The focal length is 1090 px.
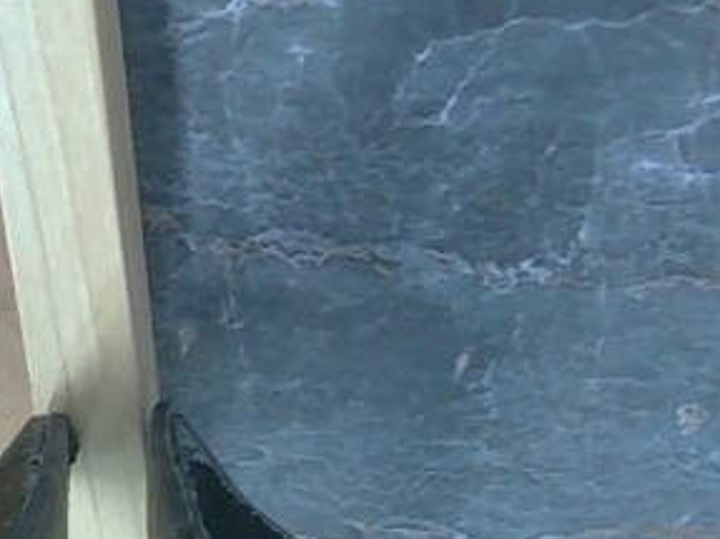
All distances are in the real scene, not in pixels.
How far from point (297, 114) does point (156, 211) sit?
0.93 inches

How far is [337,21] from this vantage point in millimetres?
140

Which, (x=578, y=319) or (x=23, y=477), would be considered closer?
(x=23, y=477)

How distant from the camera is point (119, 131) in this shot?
0.139m

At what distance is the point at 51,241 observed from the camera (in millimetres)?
139

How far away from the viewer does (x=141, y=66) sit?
0.141m

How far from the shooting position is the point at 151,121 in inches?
5.67

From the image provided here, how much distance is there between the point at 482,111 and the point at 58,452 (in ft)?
0.227

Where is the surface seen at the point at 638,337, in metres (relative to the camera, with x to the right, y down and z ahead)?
(0.037, 0.010, 0.161)

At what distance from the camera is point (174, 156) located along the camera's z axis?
0.146 m

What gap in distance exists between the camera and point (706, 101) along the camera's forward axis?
5.82 inches

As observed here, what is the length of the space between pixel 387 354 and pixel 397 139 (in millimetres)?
32

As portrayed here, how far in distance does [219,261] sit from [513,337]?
0.042 m

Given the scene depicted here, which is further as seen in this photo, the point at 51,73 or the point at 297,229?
the point at 297,229

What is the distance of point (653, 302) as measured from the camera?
0.159 m

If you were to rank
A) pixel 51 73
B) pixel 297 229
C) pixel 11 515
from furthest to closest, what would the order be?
pixel 297 229 → pixel 51 73 → pixel 11 515

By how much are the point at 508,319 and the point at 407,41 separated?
0.042 meters

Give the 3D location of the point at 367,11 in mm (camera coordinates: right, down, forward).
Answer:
(0, -32, 140)

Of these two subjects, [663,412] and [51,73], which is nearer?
[51,73]

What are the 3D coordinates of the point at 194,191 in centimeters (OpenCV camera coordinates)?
(-2.3, -1.1, 14.8)

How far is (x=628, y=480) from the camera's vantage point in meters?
0.171

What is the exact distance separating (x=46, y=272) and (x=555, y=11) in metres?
0.072

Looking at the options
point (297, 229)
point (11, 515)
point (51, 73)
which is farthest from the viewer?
point (297, 229)
